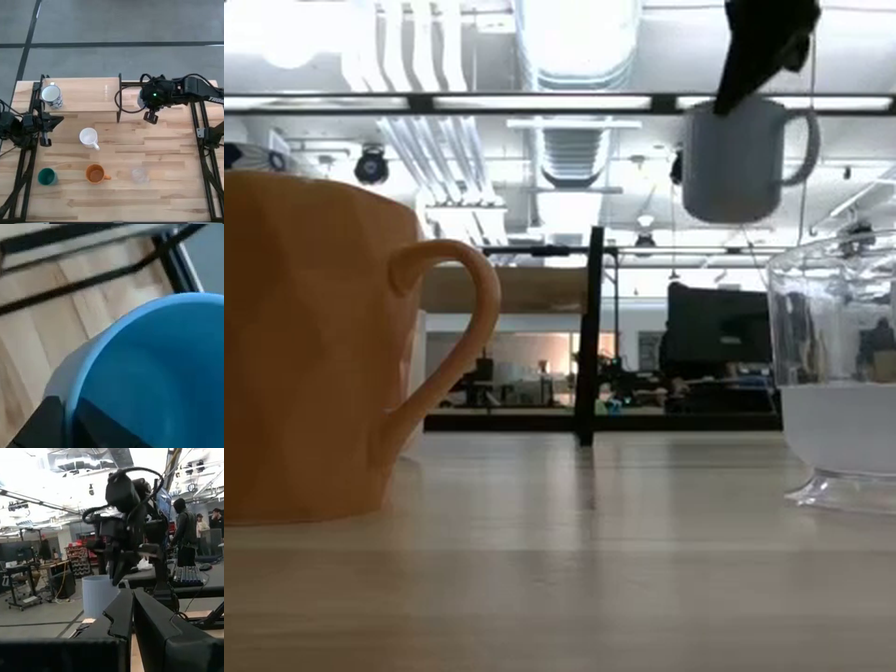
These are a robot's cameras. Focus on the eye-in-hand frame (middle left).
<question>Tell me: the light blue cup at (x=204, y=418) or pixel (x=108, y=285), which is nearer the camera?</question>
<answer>Pretty sure it's the light blue cup at (x=204, y=418).</answer>
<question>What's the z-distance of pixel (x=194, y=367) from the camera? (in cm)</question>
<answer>Maybe 15.8 cm.</answer>
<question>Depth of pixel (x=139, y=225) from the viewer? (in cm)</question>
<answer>28.4 cm, roughly.</answer>
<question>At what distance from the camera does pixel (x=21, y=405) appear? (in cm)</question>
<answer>About 35.6 cm from the camera.</answer>
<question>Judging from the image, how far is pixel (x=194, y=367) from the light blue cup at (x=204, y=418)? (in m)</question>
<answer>It's about 0.023 m.</answer>
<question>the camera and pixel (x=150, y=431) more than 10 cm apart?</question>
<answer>yes</answer>
